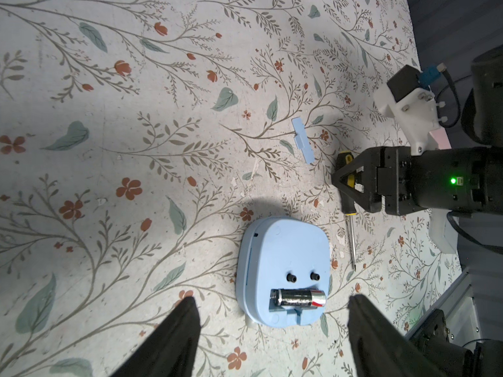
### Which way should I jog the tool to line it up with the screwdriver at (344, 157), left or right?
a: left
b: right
b

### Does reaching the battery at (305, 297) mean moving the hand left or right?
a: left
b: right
b

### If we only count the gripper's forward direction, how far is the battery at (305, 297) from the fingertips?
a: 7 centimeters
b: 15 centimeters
a

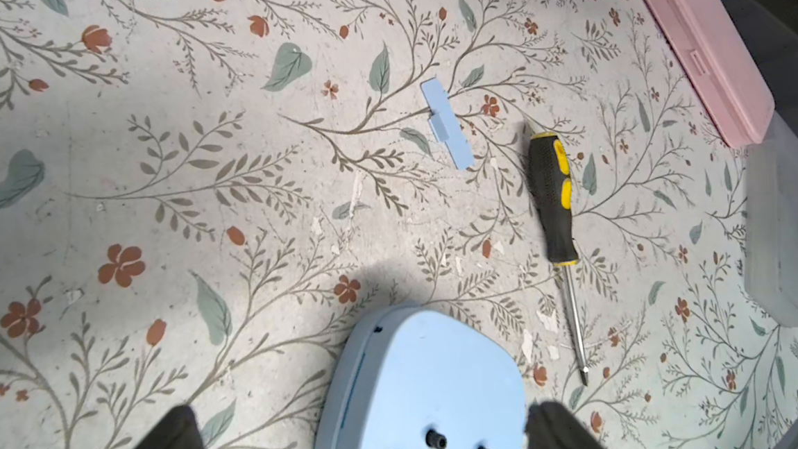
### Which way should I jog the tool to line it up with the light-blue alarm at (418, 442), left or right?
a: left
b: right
b

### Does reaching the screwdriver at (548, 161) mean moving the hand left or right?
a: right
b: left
a

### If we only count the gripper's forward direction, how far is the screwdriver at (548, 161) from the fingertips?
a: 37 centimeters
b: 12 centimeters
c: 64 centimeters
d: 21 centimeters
d

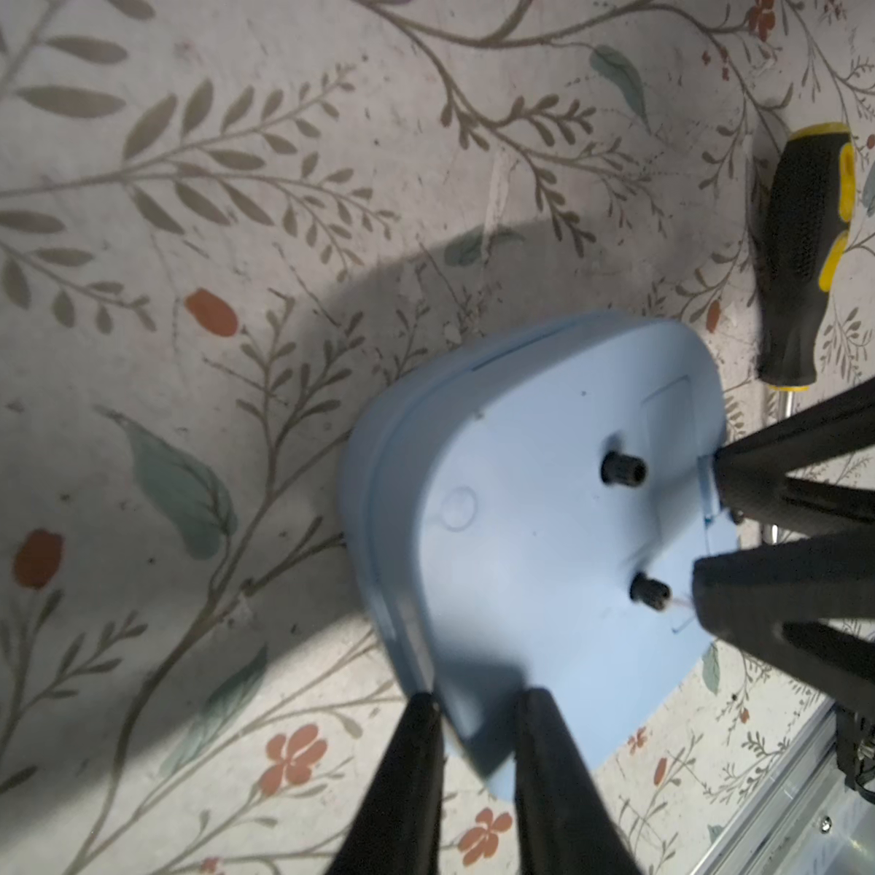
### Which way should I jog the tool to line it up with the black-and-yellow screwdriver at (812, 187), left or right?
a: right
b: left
a

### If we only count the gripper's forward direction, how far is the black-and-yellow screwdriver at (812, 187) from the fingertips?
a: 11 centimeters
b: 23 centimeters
a

